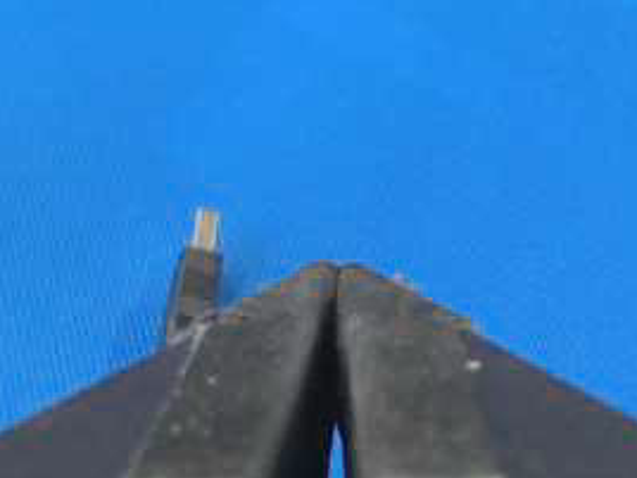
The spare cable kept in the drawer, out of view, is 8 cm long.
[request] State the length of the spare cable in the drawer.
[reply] The spare cable in the drawer is 8 cm long.
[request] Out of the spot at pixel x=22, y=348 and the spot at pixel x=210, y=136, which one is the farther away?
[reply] The spot at pixel x=210, y=136.
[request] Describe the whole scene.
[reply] A plain bright blue surface fills most of the view. Two dark, scuffed gripper fingers come up from the bottom edge and meet near the middle. To their left lies a small dark plug with a shiny metal tip pointing away from the camera.
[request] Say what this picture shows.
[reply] A pair of dark gripper fingers reaches over a blue surface, next to a small dark connector with a metal end.
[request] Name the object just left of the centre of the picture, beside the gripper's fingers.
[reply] A dark plug with a metal tip
